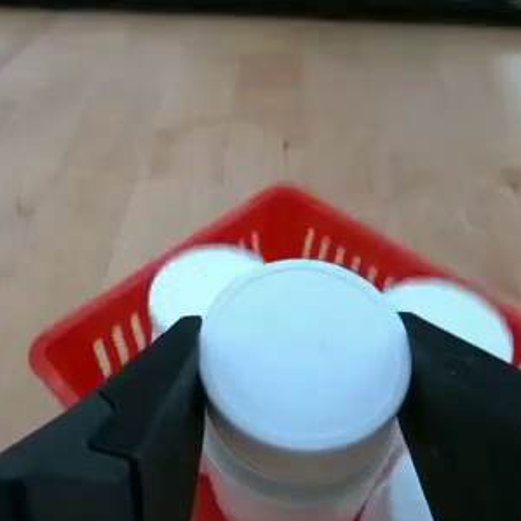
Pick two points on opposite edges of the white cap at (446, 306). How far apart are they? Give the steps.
Physical span: about 3.1 cm
Endpoints: (400, 284), (511, 337)
Span in the image = sqrt((511 - 400)^2 + (337 - 284)^2) = 123 px
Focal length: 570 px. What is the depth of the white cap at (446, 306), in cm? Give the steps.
Distance = focal length * physical span / span in the image = 570 * 3.1 / 123 = 14.4 cm
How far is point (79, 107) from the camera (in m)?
0.363
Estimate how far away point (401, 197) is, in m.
0.299
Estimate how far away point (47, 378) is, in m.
0.154
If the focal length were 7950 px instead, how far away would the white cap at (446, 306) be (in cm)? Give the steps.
Distance = focal length * physical span / span in the image = 7950 * 3.1 / 123 = 200.4 cm
